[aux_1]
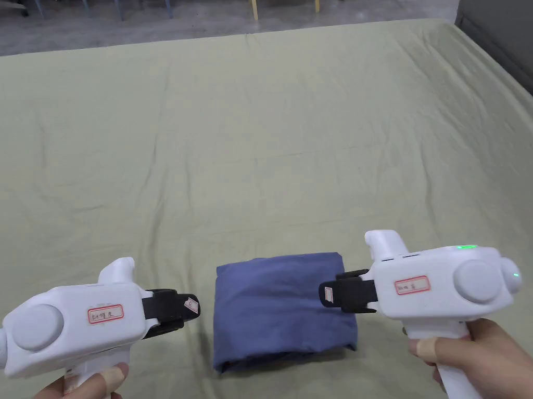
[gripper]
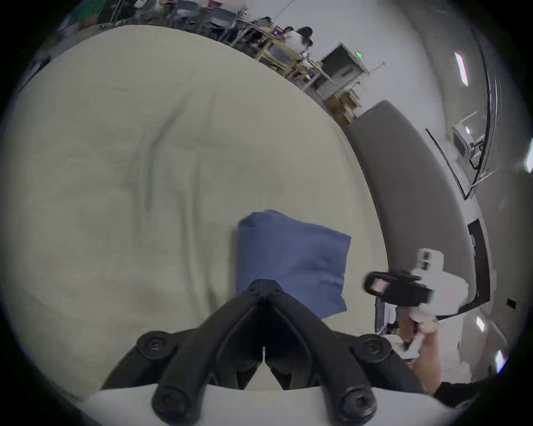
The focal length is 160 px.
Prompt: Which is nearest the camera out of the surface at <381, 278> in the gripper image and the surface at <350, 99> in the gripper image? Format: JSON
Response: {"result": "surface at <381, 278> in the gripper image"}

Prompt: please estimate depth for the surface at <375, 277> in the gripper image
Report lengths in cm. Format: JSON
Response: {"result_cm": 19.0}

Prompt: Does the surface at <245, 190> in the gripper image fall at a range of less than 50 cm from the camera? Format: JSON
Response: {"result": true}

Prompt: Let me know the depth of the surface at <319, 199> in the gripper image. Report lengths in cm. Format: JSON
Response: {"result_cm": 39.9}

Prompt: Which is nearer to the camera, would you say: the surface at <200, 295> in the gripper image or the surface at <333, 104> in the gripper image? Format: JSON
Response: {"result": "surface at <200, 295> in the gripper image"}

